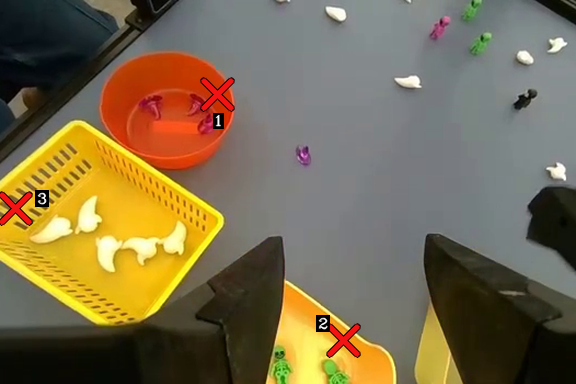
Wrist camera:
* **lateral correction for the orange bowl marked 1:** left
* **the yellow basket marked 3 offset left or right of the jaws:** left by 25 cm
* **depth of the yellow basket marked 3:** 28 cm
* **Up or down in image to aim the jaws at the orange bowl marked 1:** up
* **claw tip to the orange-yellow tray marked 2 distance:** 24 cm
